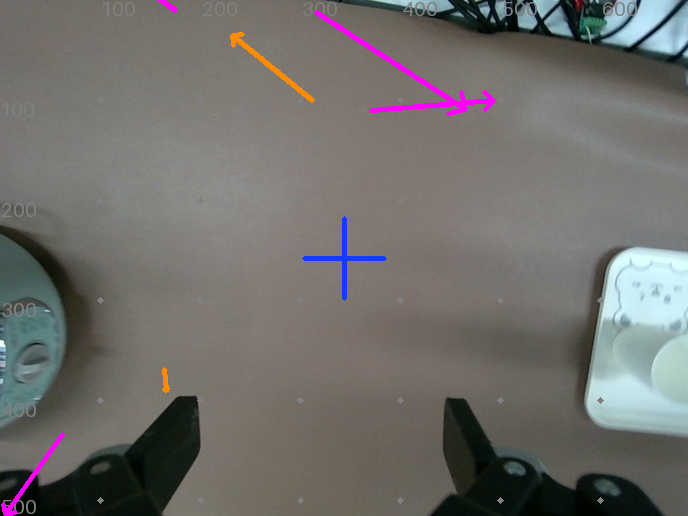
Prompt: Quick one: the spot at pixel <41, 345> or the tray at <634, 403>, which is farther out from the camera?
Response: The tray at <634, 403>

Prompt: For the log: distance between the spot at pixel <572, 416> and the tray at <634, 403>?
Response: 75 millimeters

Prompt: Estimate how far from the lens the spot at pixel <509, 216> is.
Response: 496 millimeters

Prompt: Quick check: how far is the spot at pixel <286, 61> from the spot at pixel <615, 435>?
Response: 610 millimeters

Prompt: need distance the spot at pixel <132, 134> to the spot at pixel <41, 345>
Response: 253 millimeters

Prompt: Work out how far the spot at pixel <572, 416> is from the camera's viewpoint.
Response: 518 millimeters

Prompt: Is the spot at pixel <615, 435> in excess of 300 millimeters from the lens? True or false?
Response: True

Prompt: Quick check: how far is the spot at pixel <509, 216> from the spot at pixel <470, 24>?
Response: 228 millimeters

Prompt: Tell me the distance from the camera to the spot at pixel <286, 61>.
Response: 481 millimeters

